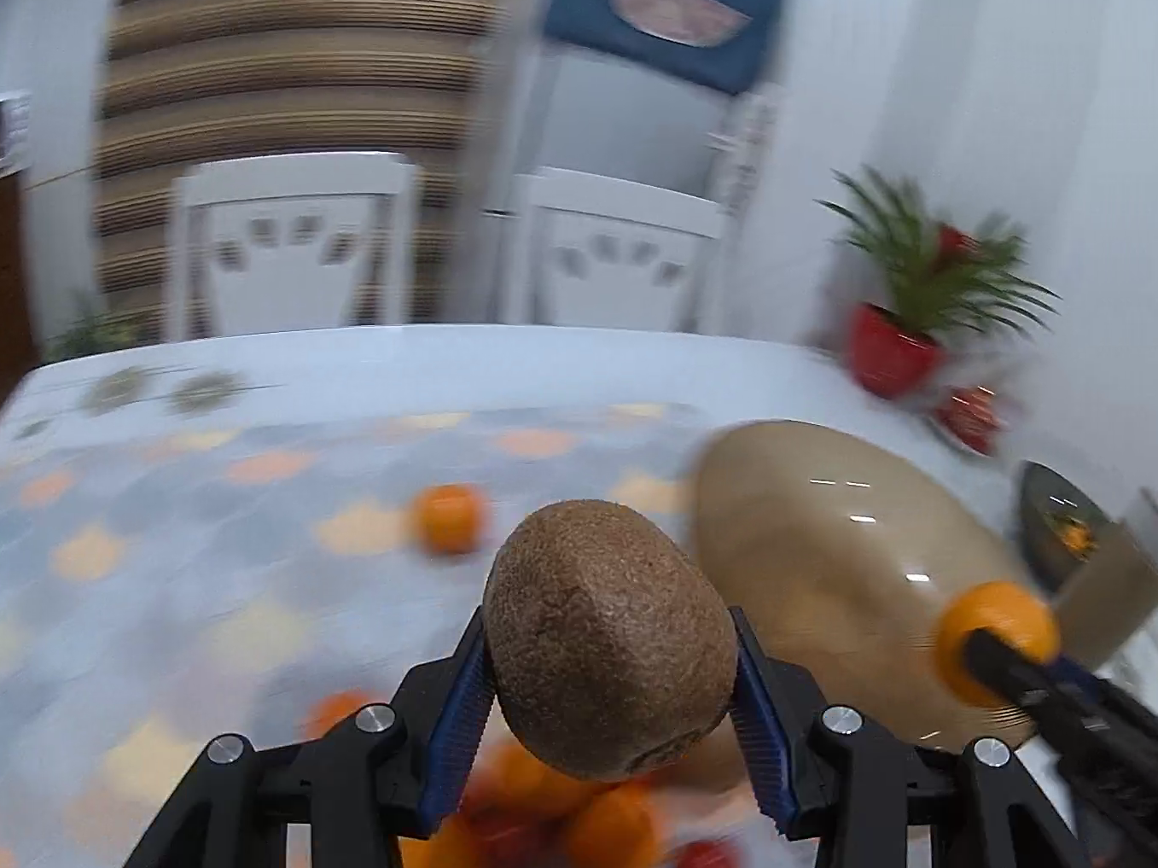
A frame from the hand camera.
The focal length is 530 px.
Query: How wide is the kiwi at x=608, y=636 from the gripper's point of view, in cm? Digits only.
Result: 4.4
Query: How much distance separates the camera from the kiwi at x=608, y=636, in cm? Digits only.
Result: 8.1
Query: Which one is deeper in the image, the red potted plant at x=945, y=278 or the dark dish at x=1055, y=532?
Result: red potted plant
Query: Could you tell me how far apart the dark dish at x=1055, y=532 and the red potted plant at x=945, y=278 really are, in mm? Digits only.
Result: 377
